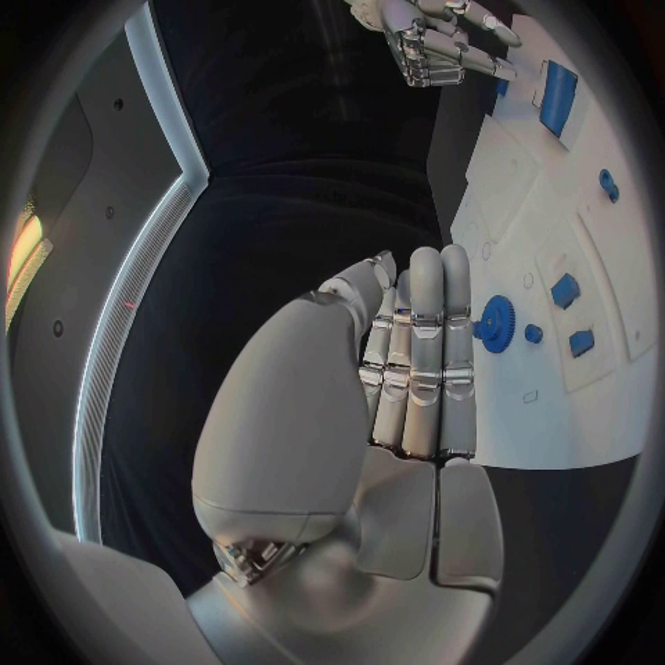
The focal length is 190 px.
Q1. Distance of the spot at x=488, y=327 from the lens? Use inches.
A1. 7.8 inches

Q2. Does the spot at x=378, y=171 fall at a range of less than 50 inches from the camera?
A2. yes

Q3. Which lies at a shorter distance from the camera: the spot at x=308, y=261 or the spot at x=308, y=162?
A3. the spot at x=308, y=261

Q4. Give me the depth of the spot at x=367, y=136. Use inches.
A4. 32.9 inches

Q5. Could you estimate how far the spot at x=466, y=220 is from the camera? Use inches.
A5. 11.0 inches

Q6. How much distance separates the camera from the spot at x=388, y=187? Use inches.
A6. 33.2 inches

